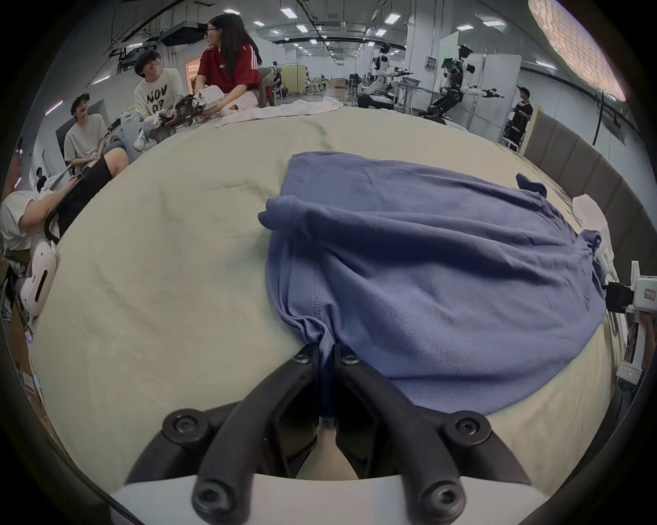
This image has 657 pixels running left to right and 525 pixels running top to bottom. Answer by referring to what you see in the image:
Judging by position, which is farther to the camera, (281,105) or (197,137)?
(281,105)

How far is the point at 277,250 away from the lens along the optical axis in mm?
139

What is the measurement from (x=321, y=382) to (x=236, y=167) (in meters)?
0.280

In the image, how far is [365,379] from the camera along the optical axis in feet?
0.230

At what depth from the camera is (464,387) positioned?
0.084m

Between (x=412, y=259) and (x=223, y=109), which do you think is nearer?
(x=412, y=259)

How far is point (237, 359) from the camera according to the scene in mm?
95

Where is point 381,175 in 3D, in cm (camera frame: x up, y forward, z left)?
(10.2, 20.7, -6.1)

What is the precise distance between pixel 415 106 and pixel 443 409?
4.773 m

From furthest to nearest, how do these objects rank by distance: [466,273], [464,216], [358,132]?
[358,132] > [464,216] > [466,273]

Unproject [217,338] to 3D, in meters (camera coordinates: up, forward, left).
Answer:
(-0.047, 0.101, 0.069)

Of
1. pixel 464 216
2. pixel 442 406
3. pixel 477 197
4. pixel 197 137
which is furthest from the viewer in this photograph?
pixel 197 137

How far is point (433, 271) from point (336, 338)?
0.274 ft

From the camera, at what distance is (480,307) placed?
11.1 centimetres

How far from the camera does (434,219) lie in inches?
5.88

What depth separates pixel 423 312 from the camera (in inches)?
4.28

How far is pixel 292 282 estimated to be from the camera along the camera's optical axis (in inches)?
4.86

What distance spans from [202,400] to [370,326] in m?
0.109

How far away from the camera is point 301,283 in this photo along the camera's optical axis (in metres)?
0.123

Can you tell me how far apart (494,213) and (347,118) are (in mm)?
477

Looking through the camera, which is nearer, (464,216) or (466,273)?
(466,273)

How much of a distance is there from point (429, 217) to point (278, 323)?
145mm

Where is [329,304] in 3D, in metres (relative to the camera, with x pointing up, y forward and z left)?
(-0.025, 0.115, 0.000)
